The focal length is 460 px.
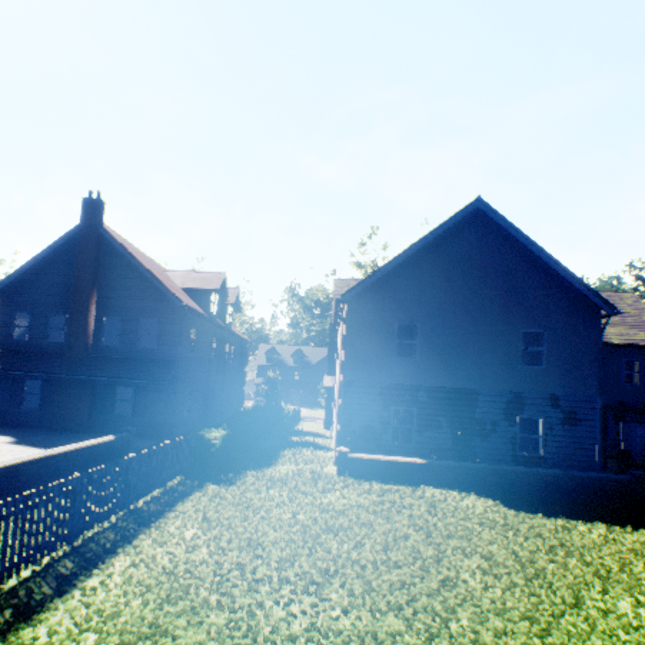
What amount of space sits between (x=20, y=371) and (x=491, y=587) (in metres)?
22.7

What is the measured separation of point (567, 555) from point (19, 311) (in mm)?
25801

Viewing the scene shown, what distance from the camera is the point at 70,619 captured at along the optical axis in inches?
215

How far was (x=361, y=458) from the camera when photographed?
16260mm

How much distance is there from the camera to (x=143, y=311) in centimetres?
2321

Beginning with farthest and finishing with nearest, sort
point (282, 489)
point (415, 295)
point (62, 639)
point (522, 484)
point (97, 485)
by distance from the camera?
point (415, 295)
point (522, 484)
point (282, 489)
point (97, 485)
point (62, 639)

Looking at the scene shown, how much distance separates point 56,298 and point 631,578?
25.4m

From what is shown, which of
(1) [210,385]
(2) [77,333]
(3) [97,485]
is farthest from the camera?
(1) [210,385]

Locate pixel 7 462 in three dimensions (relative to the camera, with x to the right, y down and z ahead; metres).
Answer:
(-7.73, 3.45, 10.40)

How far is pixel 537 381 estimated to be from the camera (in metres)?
19.2

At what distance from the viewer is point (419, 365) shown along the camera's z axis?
63.3ft

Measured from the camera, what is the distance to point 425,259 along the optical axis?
65.4 feet

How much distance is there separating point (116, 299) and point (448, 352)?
16.6 m

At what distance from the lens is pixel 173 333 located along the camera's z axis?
2303 cm

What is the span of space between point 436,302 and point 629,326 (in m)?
18.5

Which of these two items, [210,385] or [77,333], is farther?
[210,385]

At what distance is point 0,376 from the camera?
74.6ft

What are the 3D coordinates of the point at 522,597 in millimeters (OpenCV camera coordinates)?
(3217, 4474, 7477)

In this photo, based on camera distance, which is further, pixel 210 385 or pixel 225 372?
pixel 225 372

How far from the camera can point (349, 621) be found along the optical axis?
608 cm

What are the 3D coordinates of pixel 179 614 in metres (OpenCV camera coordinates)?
(-1.94, 3.95, 5.80)

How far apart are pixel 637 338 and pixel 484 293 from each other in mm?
16102

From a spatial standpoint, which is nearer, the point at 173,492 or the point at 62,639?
the point at 62,639
